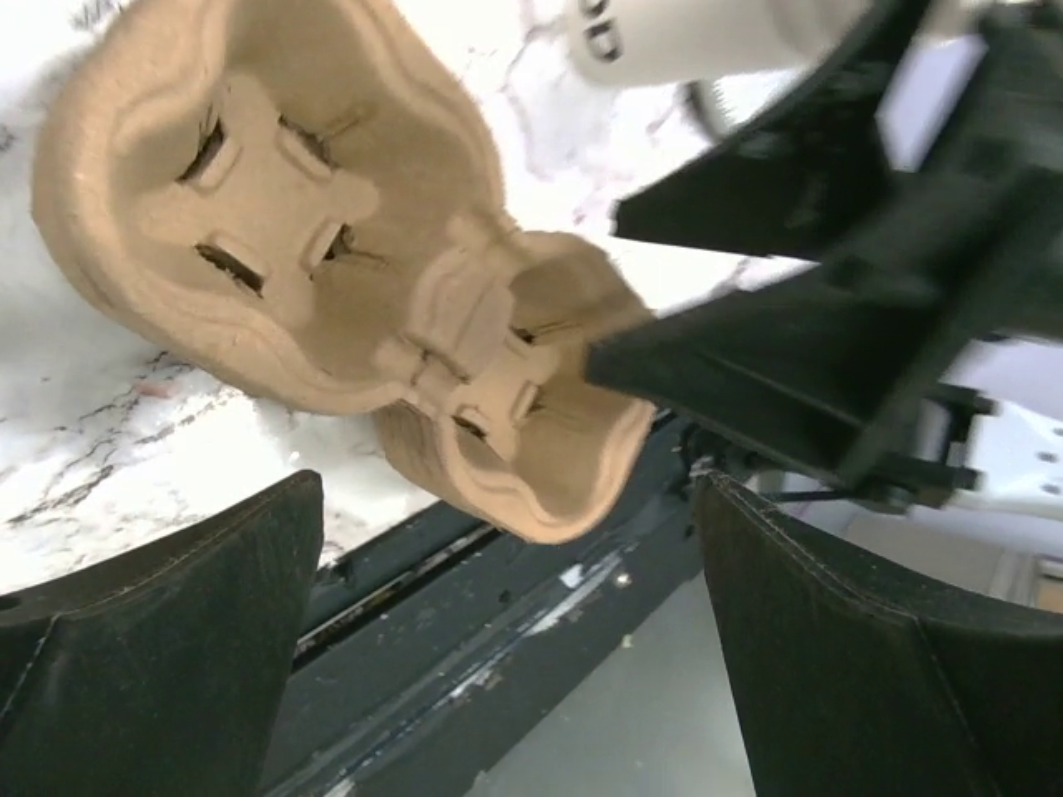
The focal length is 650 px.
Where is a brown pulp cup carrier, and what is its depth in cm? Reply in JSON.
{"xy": [268, 178], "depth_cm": 19.2}
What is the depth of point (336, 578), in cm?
27.8
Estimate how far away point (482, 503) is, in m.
0.219
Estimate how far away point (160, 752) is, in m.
0.085
